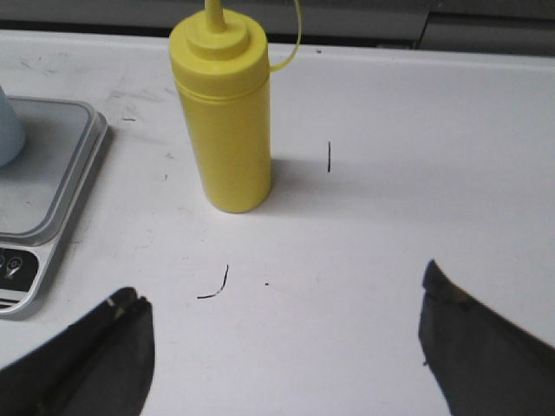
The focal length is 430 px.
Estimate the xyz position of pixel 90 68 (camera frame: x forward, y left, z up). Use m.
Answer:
(0.480, 0.205, 0.145)

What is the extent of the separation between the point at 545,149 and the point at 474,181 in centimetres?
8.6

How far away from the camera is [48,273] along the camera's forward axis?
1.115ft

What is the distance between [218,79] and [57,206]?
0.19 meters

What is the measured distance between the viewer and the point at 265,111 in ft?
0.95

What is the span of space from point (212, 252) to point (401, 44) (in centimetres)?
33.5

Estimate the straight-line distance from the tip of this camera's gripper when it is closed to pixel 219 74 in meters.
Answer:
0.17

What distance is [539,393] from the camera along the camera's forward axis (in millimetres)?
65

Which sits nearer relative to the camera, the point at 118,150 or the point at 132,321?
the point at 132,321

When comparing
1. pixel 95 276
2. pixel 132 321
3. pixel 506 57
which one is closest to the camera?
pixel 132 321

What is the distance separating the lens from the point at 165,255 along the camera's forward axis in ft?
1.18

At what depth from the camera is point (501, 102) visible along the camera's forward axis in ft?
1.49

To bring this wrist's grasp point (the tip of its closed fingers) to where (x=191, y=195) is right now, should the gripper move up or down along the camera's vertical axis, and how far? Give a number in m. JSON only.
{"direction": "up", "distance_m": 0.034}

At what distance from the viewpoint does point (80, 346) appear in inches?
3.24

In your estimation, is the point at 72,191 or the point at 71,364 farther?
the point at 72,191

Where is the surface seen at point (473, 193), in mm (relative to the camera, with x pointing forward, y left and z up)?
(394, -181, 4)

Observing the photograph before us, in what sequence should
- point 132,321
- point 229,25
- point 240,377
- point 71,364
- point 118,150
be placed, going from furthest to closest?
point 118,150
point 240,377
point 229,25
point 132,321
point 71,364

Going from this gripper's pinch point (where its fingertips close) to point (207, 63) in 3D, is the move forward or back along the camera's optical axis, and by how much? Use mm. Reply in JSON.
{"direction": "forward", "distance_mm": 131}

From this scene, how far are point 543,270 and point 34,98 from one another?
472mm

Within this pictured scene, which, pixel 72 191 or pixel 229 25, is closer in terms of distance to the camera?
pixel 229 25

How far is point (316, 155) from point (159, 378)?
23.7cm

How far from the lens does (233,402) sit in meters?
0.30

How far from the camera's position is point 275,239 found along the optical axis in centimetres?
36.8

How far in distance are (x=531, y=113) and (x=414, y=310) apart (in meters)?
0.26

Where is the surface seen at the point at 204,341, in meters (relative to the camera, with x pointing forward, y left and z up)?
(0.323, 0.053, -0.108)

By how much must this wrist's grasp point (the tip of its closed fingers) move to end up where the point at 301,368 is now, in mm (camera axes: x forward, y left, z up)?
(196, -16, -92)

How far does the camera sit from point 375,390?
0.30 metres
